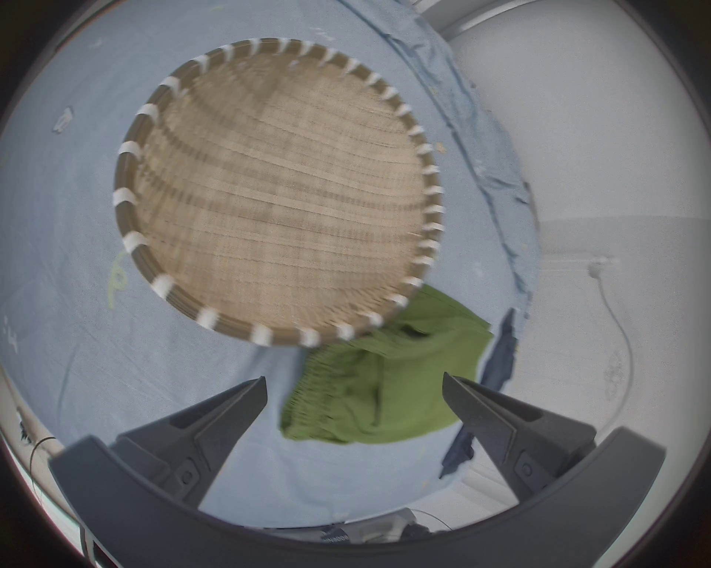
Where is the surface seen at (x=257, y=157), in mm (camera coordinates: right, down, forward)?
(-95, -124, 153)

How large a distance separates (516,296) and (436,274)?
0.681 meters

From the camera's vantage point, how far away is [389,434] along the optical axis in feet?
0.732

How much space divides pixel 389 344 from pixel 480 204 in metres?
0.467

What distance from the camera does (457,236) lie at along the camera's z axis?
14.27 inches

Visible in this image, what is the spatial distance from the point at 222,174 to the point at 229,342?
0.153m

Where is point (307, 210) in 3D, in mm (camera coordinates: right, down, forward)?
(-48, -75, 185)

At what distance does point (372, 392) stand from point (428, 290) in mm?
178

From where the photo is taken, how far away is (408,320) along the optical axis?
0.270 m

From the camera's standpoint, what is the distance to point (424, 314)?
0.296 metres

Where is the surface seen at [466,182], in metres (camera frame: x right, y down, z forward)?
(0.267, -0.247, 0.389)

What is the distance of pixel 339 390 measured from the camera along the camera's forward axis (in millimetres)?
179

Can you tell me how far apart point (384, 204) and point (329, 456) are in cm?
35.1

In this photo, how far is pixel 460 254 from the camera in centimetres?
37.0

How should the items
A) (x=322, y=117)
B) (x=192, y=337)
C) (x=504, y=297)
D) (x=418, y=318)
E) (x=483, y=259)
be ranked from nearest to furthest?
(x=192, y=337) → (x=322, y=117) → (x=418, y=318) → (x=483, y=259) → (x=504, y=297)

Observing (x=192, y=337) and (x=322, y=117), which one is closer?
(x=192, y=337)

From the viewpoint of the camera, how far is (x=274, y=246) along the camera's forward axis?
16.5 cm

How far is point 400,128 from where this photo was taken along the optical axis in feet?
0.596

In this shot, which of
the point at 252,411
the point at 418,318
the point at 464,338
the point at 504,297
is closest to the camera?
the point at 252,411

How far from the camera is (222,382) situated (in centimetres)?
14.8

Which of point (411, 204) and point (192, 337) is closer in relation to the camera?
point (192, 337)

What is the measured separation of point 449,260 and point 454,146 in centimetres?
28.8

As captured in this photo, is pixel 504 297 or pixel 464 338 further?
pixel 504 297
